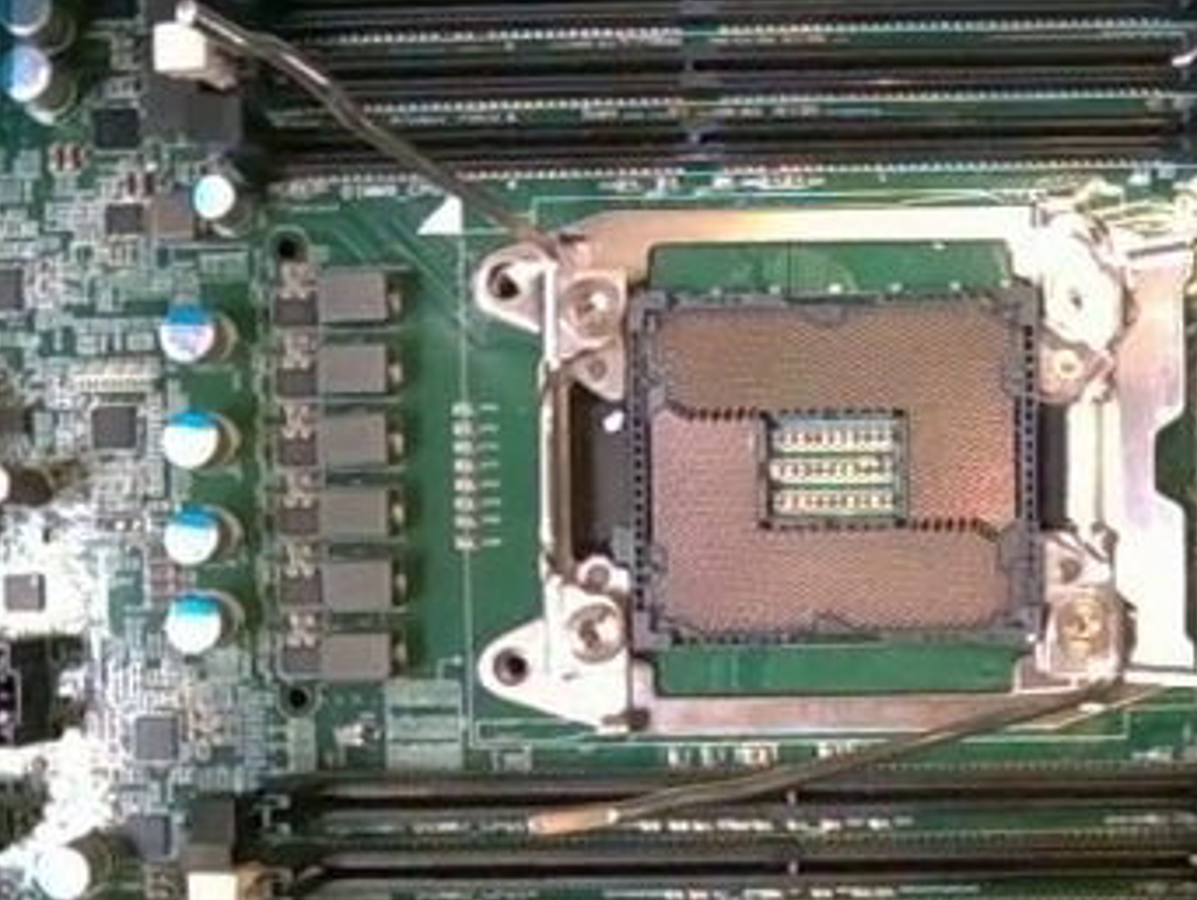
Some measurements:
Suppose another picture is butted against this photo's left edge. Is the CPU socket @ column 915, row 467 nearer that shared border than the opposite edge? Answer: no
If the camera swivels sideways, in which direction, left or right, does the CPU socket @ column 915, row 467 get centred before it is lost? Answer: right
